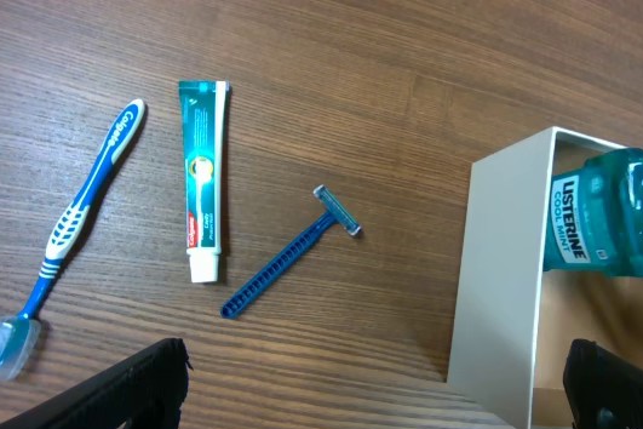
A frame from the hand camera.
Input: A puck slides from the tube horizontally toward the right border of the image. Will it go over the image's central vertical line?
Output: yes
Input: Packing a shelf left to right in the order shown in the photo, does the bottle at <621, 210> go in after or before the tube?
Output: after
